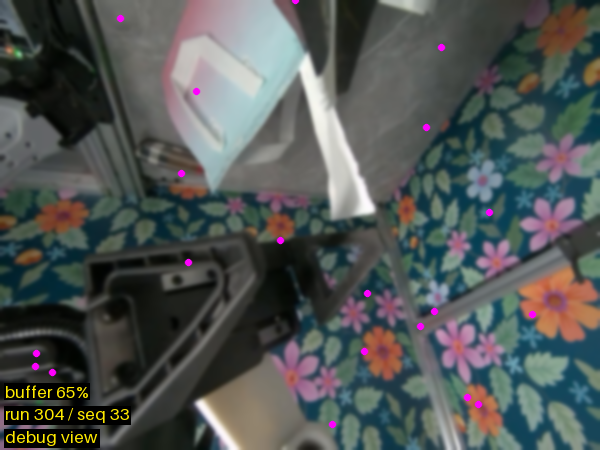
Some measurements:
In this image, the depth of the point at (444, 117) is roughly 60.8 centimetres.
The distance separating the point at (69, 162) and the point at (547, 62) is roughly 102.8 centimetres.
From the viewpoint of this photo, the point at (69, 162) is 64.7 centimetres away.
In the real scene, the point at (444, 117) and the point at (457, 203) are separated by 21.2 centimetres, point to point.
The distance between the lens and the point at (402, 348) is 67.8 centimetres.
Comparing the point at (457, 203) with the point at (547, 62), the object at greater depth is the point at (457, 203).
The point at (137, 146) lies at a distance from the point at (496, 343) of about 88.5 centimetres.
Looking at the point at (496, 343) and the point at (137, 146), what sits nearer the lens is the point at (496, 343).
